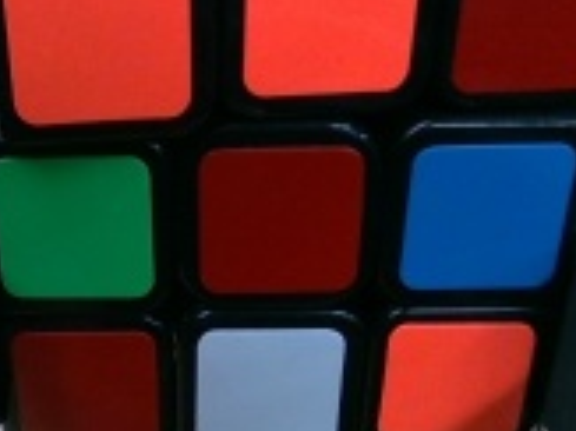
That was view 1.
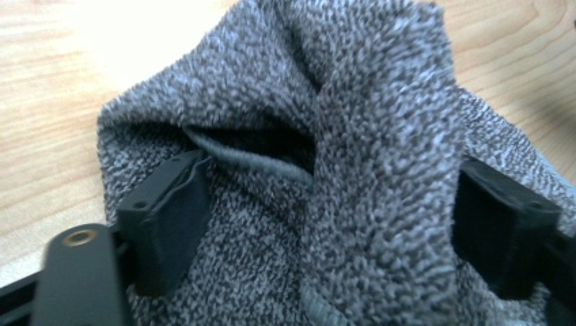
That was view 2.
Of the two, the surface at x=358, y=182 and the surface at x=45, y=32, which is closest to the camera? surface at x=358, y=182
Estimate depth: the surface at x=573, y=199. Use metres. 0.129
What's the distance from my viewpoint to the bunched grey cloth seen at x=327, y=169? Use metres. 0.072
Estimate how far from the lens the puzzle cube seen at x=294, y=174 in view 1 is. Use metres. 0.077
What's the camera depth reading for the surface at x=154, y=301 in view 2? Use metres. 0.079
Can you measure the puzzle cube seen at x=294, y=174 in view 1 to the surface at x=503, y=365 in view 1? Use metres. 0.032
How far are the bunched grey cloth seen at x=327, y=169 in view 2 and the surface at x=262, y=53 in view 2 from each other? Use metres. 0.041
